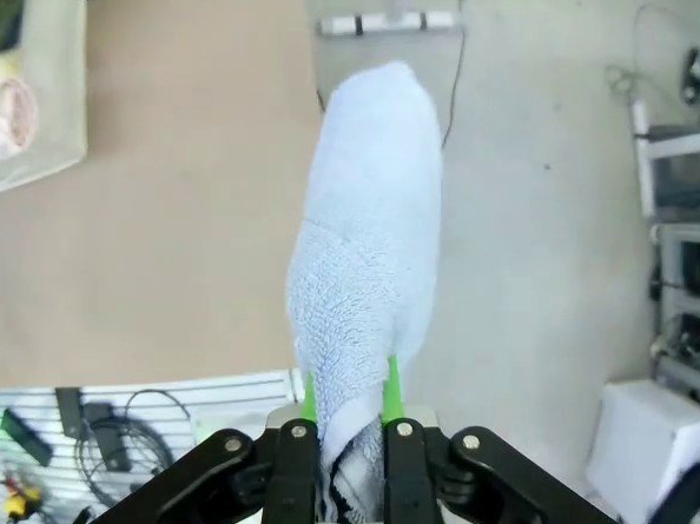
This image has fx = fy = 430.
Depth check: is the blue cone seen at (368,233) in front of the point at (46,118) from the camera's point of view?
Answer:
yes
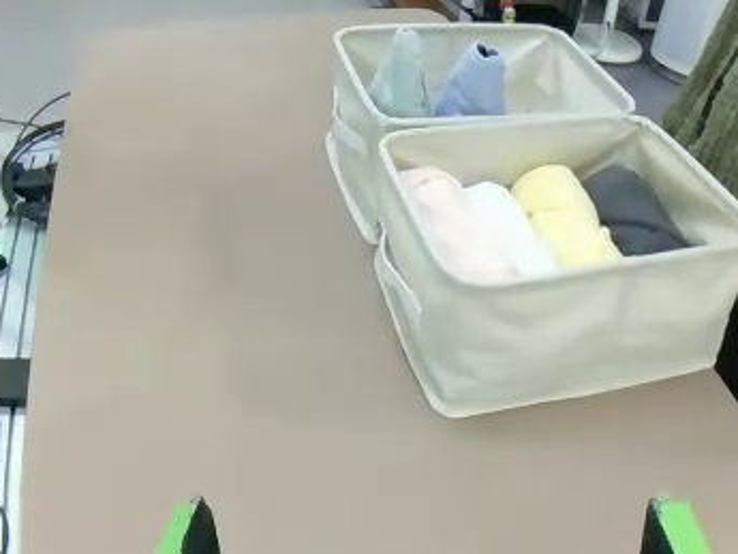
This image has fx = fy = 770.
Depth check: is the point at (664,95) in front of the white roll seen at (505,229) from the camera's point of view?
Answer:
no
